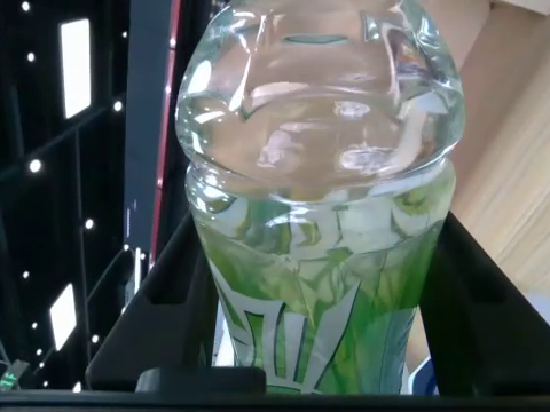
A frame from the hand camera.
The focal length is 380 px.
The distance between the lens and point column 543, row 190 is 26.7 cm.
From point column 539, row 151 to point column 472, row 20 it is 20.0 cm.
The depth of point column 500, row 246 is 30.1 cm.
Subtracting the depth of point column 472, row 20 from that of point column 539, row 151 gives -11.7 cm.
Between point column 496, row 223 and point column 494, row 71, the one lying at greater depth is point column 494, row 71.
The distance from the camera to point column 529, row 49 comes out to 32.1 cm.
